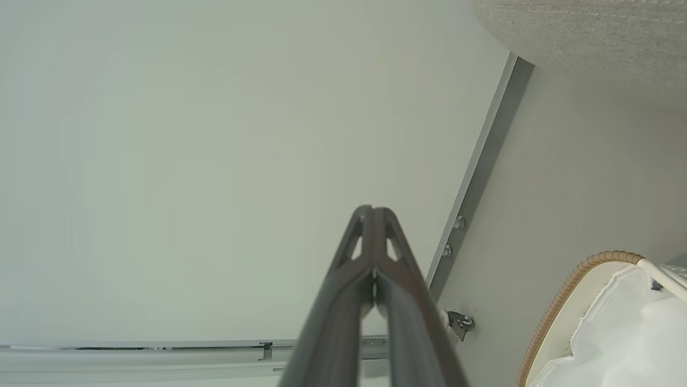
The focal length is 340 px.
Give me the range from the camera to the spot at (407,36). Its depth is about 59.2 cm.
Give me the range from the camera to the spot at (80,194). Its depth is about 66.9 cm.
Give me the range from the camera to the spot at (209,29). Its depth is about 55.9 cm.
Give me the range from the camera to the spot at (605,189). Its depth is about 49.6 cm.
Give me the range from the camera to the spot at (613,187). Its depth is about 48.3 cm.
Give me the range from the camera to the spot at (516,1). Its depth is about 25.1 cm.
